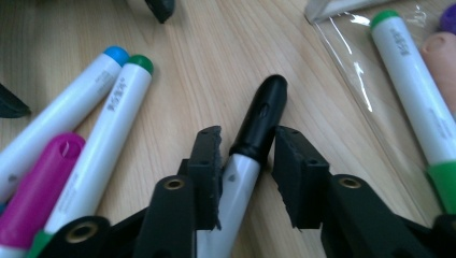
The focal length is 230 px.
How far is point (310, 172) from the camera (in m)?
0.066
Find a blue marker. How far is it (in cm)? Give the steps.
Position in the image: (69, 101)
Opposite edges: (44, 109), (67, 130)
Span in pixels = √((67 − 44)² + (130 − 109)²) = 31 px
Actual span ≈ 1.4 cm
Depth = focal length × actual span / span in pixels = 230 × 1.4 / 31 = 10.4 cm
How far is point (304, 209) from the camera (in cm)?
7.1
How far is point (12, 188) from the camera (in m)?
0.099
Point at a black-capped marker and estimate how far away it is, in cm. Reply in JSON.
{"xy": [260, 115], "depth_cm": 9.4}
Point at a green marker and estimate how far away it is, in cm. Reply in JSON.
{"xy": [101, 133], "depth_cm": 10.2}
